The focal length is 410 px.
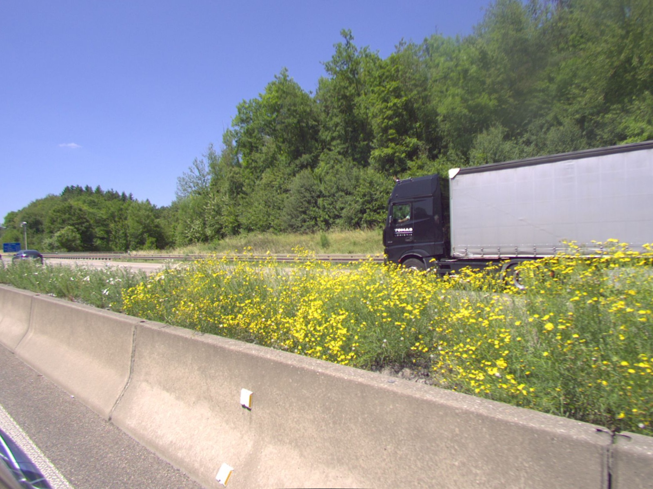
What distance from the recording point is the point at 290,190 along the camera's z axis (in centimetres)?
4345

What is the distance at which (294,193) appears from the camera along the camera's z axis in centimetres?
3894

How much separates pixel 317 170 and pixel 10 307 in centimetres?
3797

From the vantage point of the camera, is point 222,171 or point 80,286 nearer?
point 80,286

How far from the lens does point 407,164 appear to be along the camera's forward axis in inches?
1321

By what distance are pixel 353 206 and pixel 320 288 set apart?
99.2ft

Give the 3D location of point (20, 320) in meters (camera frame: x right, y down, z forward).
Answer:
(-4.68, 1.12, 6.22)

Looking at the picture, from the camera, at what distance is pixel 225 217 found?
46750mm

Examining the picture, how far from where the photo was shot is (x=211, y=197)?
52.3 meters

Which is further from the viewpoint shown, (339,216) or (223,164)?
(223,164)

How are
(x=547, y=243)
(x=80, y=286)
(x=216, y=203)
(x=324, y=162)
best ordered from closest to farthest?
(x=80, y=286) < (x=547, y=243) < (x=324, y=162) < (x=216, y=203)

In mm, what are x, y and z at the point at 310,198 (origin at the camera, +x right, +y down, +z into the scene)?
(-1489, -4244, 38535)

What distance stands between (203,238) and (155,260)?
6998 mm

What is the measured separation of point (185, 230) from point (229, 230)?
8.01 meters

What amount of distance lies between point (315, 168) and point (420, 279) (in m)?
42.8

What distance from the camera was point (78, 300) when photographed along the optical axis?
6.21 meters

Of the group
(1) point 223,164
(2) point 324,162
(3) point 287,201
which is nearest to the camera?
(3) point 287,201

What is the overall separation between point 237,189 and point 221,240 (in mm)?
6423

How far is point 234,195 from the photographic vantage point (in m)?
49.8

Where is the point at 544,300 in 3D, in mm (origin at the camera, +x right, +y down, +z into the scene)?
(1467, 366, 2742)

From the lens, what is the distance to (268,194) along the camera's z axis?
44.3 metres

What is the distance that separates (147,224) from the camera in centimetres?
6696

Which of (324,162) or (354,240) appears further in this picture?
(324,162)
